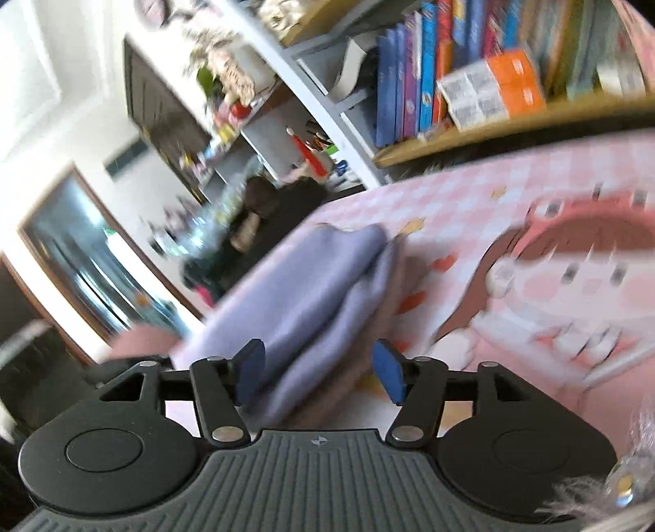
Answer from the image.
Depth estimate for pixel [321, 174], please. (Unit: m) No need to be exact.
0.70
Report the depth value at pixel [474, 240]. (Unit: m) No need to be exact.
0.25
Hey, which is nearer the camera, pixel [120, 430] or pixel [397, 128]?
pixel [120, 430]
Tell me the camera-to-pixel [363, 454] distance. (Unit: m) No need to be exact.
0.05
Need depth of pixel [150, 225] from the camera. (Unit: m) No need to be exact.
2.44
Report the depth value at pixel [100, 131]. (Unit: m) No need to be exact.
2.09
